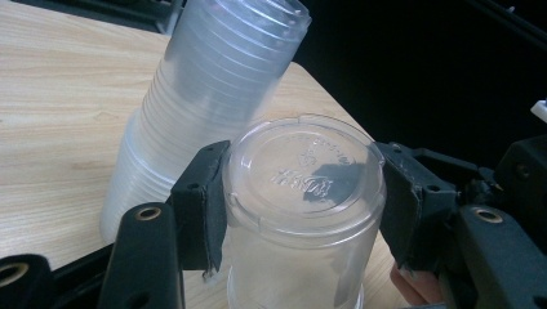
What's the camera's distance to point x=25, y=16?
About 30.9 centimetres.
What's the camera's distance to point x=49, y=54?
About 28.7 centimetres.
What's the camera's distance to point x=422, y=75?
About 93.0 centimetres.
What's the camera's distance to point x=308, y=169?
About 9.6 centimetres.
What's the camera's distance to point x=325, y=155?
About 10.0 centimetres.
